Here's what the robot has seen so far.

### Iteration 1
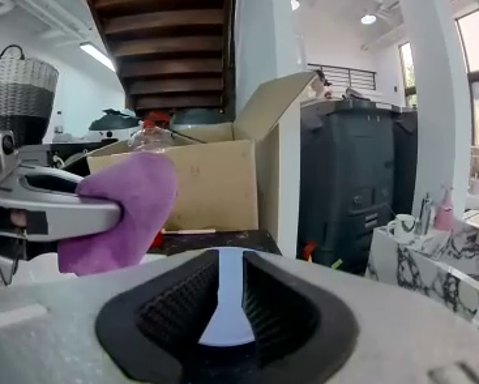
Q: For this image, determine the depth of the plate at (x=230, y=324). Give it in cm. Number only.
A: 28.7
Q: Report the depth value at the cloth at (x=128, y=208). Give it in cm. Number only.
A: 16.2
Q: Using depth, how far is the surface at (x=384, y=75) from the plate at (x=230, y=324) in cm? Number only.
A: 636.5
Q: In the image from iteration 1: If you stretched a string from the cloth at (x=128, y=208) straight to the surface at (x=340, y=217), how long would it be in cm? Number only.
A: 97.9
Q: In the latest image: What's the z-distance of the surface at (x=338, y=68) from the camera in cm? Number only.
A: 397.2

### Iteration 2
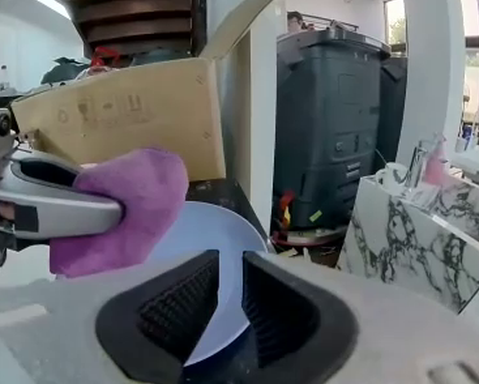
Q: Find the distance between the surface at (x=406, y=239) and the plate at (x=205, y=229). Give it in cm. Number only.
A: 54.0

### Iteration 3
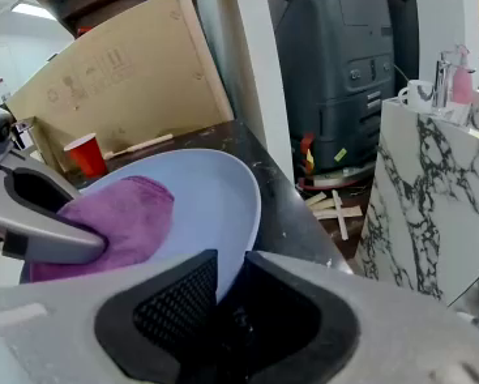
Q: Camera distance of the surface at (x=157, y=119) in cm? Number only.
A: 40.0
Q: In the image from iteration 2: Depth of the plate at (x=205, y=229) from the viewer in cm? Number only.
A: 29.8
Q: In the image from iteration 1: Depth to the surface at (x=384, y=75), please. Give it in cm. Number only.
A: 406.1
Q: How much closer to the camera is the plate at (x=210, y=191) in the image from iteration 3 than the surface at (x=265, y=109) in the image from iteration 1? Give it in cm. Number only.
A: 42.5
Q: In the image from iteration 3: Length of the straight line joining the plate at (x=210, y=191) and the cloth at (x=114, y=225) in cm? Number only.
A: 9.9
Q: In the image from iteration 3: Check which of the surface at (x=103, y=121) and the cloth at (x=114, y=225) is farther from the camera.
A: surface at (x=103, y=121)
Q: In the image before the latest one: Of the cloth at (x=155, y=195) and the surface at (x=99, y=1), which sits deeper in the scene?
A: surface at (x=99, y=1)
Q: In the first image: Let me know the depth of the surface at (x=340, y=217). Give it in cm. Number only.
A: 93.2
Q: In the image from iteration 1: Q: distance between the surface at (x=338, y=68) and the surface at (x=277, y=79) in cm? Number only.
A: 472.1
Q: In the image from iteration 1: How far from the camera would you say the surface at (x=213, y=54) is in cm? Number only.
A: 174.3
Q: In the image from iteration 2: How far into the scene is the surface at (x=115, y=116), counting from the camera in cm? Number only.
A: 35.6
